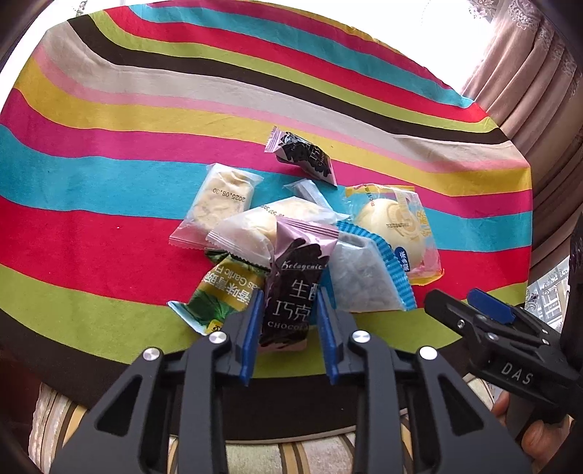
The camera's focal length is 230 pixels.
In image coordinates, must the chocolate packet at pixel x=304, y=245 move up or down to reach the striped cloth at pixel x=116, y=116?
up
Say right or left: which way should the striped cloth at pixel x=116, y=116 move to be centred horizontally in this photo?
right
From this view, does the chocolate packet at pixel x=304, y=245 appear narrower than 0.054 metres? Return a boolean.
true
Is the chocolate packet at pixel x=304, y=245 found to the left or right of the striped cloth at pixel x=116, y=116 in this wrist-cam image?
right
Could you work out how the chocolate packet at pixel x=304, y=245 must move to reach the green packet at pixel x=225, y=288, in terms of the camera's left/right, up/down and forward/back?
left by 0.05 metres; down by 0.03 metres; forward by 0.01 metres
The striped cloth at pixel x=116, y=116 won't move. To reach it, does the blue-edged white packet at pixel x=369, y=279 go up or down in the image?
up
